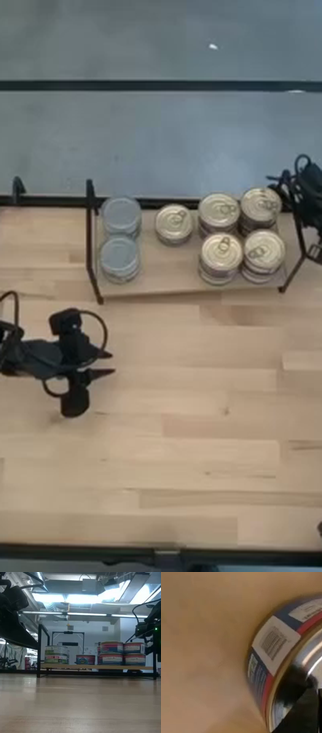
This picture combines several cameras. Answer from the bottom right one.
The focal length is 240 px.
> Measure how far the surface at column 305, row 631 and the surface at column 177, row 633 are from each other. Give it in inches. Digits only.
2.2
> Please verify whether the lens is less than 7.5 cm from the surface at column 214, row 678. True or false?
false
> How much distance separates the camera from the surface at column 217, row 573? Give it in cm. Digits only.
10.9
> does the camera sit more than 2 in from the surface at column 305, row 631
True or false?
true
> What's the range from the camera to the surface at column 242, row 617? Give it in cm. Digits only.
12.0
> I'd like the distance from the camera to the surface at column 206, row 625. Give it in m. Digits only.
0.117
